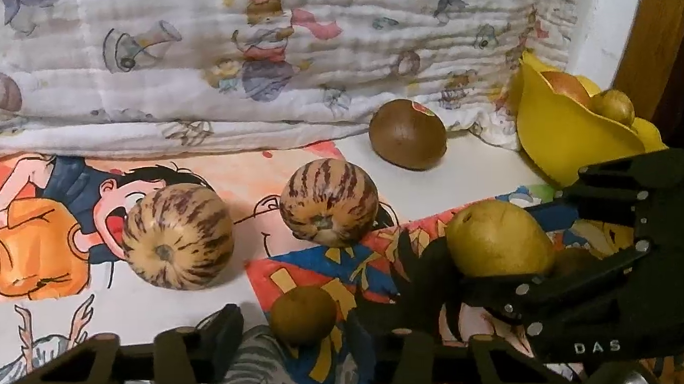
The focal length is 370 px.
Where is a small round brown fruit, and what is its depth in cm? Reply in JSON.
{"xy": [302, 314], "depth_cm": 15.7}
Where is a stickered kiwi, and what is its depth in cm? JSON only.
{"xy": [407, 134], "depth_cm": 27.0}
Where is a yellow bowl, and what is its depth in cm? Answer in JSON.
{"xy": [555, 129], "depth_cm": 27.5}
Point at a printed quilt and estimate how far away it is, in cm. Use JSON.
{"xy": [240, 5], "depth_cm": 18.9}
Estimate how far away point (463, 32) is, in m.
0.277
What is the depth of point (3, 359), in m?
0.124
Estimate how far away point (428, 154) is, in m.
0.277
